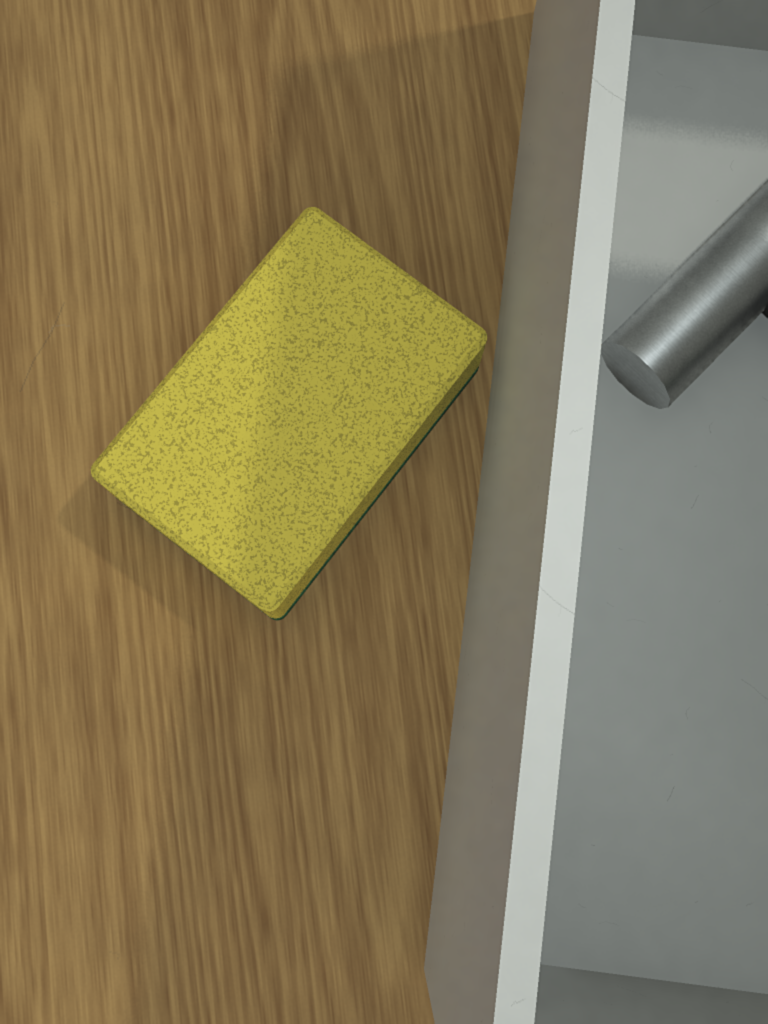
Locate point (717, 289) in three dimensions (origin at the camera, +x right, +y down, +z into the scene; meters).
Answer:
(0.096, -0.064, 0.339)

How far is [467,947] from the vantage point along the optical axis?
22.2 cm

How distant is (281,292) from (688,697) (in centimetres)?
16.6

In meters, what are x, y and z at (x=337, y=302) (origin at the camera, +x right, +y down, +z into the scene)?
(-0.013, -0.059, 0.335)

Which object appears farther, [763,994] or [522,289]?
[763,994]

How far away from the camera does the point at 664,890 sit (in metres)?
0.34

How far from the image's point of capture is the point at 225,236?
1.221ft

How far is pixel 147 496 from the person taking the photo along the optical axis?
325 mm

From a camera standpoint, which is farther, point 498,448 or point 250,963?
point 250,963

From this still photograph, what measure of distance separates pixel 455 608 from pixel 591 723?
2.04 inches

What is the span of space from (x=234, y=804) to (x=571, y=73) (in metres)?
0.22

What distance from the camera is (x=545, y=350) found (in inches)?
8.56

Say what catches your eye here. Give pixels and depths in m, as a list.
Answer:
- sponge (292,412): 0.329 m

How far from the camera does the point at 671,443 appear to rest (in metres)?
0.36

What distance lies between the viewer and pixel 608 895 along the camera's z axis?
335mm

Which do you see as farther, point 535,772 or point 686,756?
point 686,756

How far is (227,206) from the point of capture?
37.4 cm

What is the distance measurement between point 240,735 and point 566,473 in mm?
188
